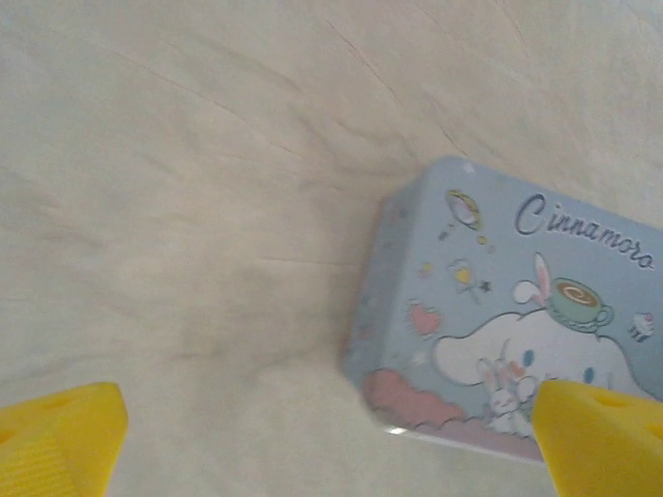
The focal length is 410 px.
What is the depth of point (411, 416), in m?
0.178
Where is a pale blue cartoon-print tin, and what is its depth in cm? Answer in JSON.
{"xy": [518, 311], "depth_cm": 19.2}
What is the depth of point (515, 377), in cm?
19.0
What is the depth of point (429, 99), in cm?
27.6
